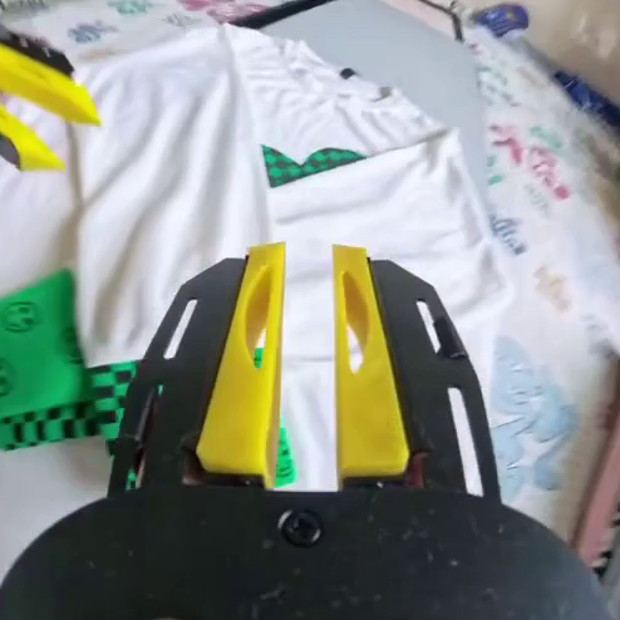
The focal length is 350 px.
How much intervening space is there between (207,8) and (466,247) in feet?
2.446

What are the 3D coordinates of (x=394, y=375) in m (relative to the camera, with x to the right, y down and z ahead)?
(0.019, 0.015, 0.079)

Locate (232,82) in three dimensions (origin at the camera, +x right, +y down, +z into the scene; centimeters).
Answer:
(-11.1, -32.0, 42.9)

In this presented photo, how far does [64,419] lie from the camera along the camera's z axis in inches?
7.82

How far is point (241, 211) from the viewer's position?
32.2 centimetres

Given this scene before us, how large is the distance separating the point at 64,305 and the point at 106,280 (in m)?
0.037

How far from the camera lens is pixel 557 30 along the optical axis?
4.393 feet

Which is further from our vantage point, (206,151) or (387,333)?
(206,151)

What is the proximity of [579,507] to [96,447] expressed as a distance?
498 mm

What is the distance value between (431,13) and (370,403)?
175.4 centimetres

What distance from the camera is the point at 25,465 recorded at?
0.184 metres

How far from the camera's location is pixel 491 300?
0.377m

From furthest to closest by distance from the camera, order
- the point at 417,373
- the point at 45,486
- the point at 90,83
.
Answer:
the point at 90,83, the point at 45,486, the point at 417,373

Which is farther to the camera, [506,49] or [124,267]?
[506,49]

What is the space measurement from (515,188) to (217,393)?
0.674 metres

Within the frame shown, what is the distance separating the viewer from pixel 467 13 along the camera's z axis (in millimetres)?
1304

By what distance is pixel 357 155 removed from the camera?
43.6cm

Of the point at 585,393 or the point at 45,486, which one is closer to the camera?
the point at 45,486

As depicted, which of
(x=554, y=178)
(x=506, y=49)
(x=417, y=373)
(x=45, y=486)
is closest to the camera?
(x=417, y=373)

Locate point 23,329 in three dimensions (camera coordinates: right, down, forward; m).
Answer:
(-0.200, 0.021, 0.202)

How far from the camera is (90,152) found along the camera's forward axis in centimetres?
30.2

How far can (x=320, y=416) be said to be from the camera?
252 millimetres

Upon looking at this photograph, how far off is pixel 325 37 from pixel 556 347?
746 mm
